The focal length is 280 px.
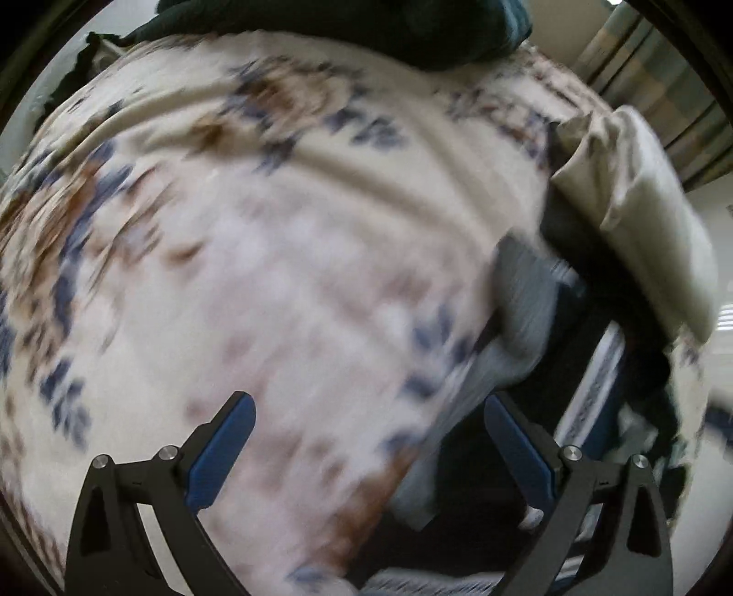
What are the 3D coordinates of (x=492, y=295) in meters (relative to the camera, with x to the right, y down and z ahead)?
(0.100, -0.013, 0.211)

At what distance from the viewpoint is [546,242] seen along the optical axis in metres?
0.25

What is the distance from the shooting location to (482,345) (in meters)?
0.20

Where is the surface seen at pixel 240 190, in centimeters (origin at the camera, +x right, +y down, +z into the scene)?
(-9.9, -9.3, 18.5)

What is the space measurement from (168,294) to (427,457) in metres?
0.20

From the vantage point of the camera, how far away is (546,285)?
0.20 m

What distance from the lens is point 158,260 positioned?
0.16m

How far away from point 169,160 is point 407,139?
0.751 ft

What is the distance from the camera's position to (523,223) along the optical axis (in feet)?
0.81

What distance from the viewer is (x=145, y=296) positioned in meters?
0.15

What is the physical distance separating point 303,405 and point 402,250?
0.13 meters

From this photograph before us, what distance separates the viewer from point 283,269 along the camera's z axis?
0.18 metres

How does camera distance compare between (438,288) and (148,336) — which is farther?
(438,288)

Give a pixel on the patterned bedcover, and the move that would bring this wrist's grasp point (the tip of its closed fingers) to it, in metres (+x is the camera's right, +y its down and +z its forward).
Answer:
(275,229), offset (-0.065, -0.091, 0.053)

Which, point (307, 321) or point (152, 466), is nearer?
point (152, 466)

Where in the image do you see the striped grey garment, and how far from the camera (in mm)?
(518, 312), 188 mm

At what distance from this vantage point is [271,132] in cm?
20.7

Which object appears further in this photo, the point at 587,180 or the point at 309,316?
the point at 587,180

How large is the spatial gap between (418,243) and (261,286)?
4.65 inches
